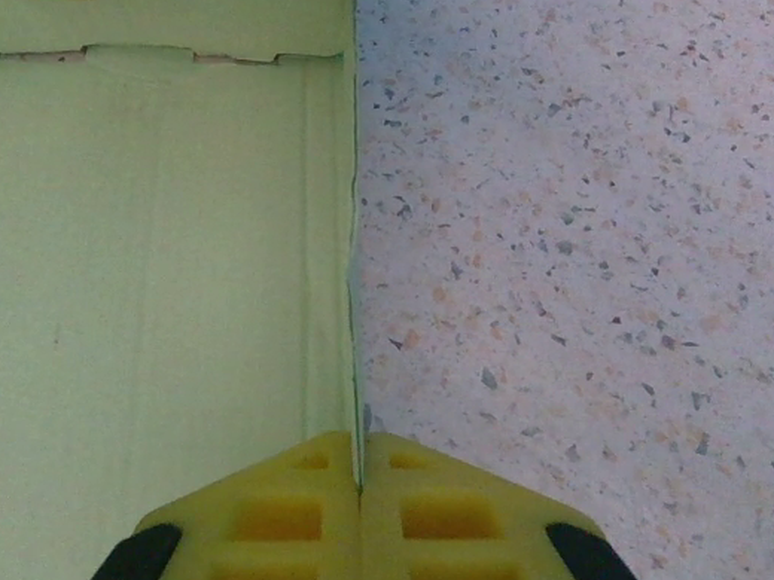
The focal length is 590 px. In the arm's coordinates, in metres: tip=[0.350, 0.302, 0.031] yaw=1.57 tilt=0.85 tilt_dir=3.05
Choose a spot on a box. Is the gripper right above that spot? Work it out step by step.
Box: at (113, 220)
Spot straight below the gripper: (350, 465)
Gap right in the image ≈ -0.050 m
Gap up in the image ≈ 0.048 m
Image right, in the arm's axes = (cos(yaw), sin(yaw)) = (cos(1.57), sin(1.57)) = (0.001, 1.000)
Image up, in the arm's axes = (-sin(yaw), cos(yaw)) = (-1.000, 0.001)
Move = gap right · image right + gap up · image up = -0.050 · (0.001, 1.000) + 0.048 · (-1.000, 0.001) = (-0.048, -0.050) m
Goal = tip + move = (0.350, 0.302) + (-0.048, -0.050) = (0.302, 0.252) m
Length of the move = √((-0.048)² + (-0.050)²) = 0.069 m
Lined up (within 0.02 m)? 0.069 ≥ 0.02, so no
